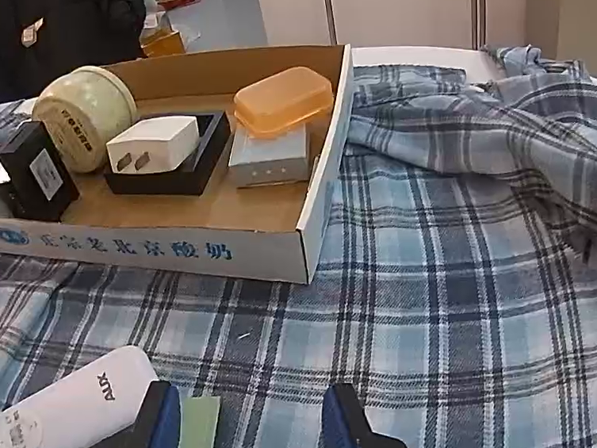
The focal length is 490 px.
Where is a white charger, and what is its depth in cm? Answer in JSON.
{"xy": [157, 143], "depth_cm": 27.8}
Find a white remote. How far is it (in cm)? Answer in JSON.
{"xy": [16, 447], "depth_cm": 19.2}
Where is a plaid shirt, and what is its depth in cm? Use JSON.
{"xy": [522, 311], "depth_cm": 20.2}
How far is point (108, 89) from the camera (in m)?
0.31
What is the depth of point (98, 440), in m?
0.19
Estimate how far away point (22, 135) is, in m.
0.28
